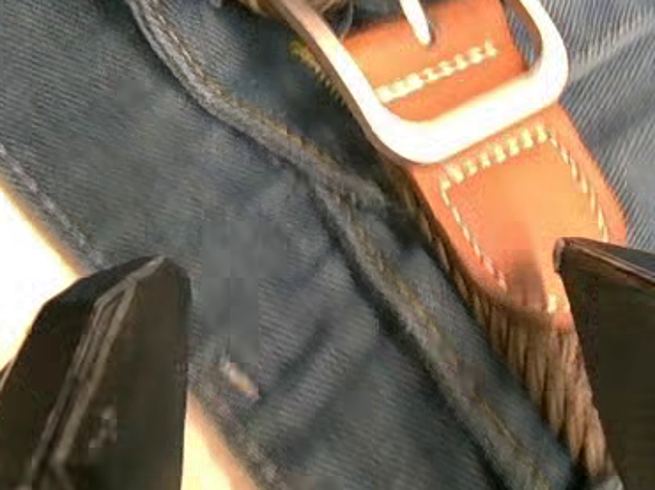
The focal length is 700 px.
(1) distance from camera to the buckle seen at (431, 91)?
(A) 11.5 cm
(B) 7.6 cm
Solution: (A) 11.5 cm
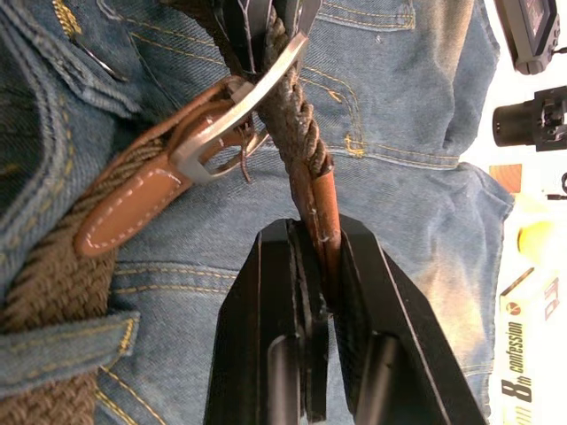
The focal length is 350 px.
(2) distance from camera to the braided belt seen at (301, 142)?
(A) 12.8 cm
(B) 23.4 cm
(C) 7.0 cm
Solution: (C) 7.0 cm
